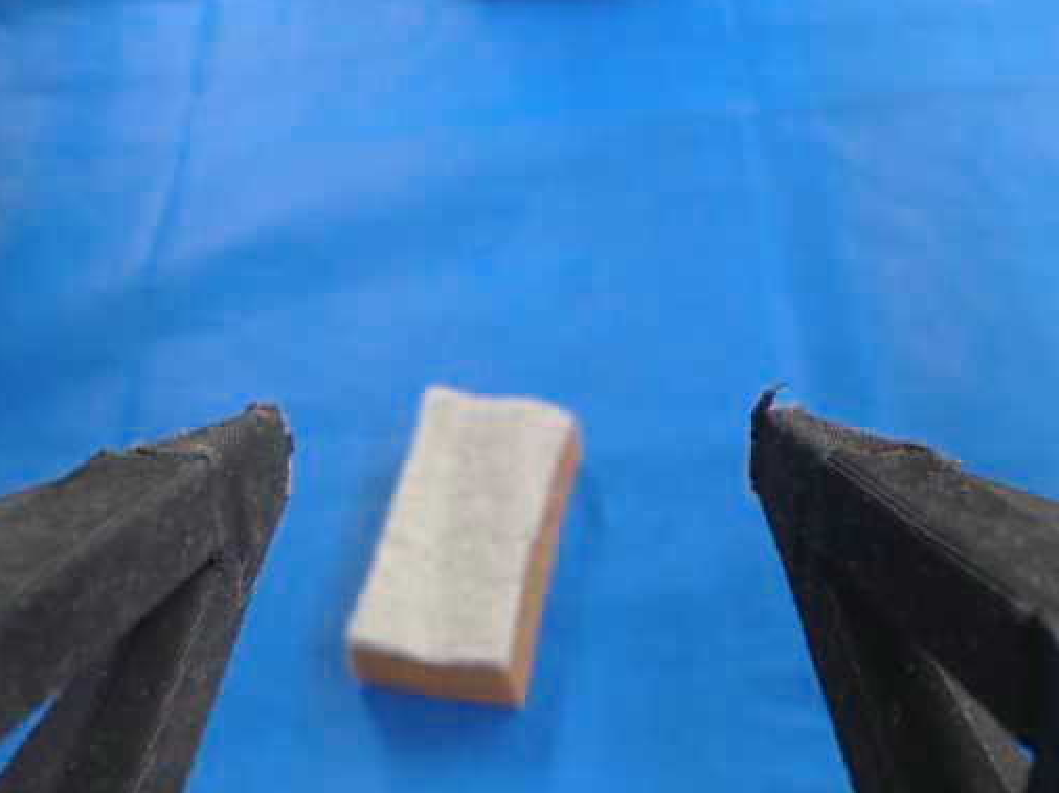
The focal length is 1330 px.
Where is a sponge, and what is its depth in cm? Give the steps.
Location: (467, 542)
Endpoints: (429, 696), (496, 398)
Span in the image = √((496 - 429)² + (696 - 398)²) = 305 px
True span ≈ 10.9 cm
Distance = focal length · true span / span in the image = 1330 · 10.9 / 305 = 47.5 cm
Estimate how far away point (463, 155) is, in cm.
61.2
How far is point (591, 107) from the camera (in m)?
0.62
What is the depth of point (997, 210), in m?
0.56
